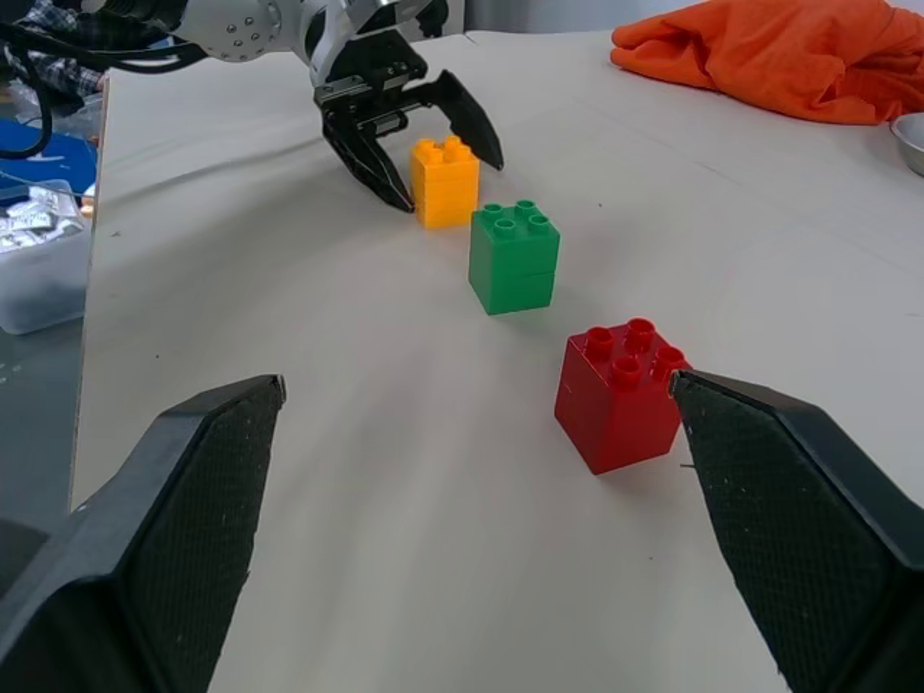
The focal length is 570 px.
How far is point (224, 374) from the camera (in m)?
0.23
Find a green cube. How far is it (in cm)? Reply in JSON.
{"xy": [514, 238], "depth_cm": 24.1}
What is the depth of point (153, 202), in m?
0.33
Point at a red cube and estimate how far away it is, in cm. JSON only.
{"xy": [617, 412], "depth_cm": 17.4}
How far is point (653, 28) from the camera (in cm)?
59.5
